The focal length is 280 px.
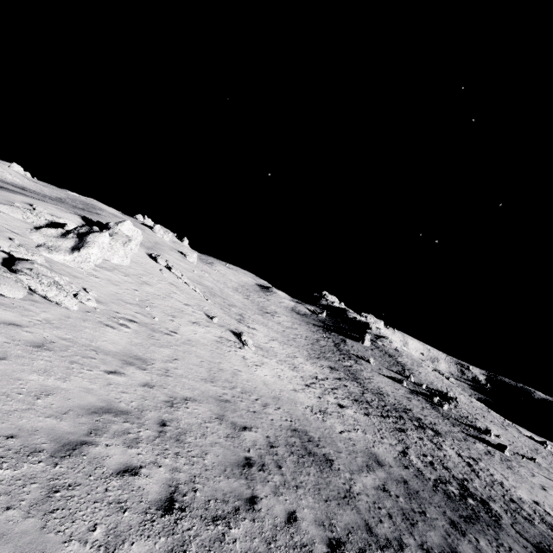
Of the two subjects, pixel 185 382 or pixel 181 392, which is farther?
pixel 185 382

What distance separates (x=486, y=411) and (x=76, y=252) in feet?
248

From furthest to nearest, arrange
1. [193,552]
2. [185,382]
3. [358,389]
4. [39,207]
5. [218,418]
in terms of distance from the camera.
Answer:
[358,389], [39,207], [185,382], [218,418], [193,552]

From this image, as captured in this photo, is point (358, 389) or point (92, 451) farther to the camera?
point (358, 389)

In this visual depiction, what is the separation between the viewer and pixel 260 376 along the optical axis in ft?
62.1

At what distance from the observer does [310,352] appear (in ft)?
152

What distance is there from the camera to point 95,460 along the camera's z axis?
530 cm

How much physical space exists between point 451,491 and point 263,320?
4035 centimetres

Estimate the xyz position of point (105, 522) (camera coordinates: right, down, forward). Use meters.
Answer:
(-2.65, 3.82, 4.30)

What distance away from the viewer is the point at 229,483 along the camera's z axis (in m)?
6.96

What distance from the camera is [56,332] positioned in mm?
9062

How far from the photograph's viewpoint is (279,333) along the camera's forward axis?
48.4 meters

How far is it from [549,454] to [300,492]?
2453 inches

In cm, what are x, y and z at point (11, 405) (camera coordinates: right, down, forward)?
(-524, 256, 547)

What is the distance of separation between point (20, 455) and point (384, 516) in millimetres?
10737

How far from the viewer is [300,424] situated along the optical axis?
47.8ft

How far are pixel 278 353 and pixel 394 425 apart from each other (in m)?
12.7

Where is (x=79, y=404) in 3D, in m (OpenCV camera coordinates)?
(-4.70, 3.07, 6.62)

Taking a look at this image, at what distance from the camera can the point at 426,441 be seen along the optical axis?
77.8 feet

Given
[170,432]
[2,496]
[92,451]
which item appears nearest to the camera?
[2,496]

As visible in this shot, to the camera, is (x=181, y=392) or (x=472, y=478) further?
(x=472, y=478)

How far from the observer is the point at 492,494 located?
709 inches

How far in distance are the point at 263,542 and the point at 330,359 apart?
44.4m
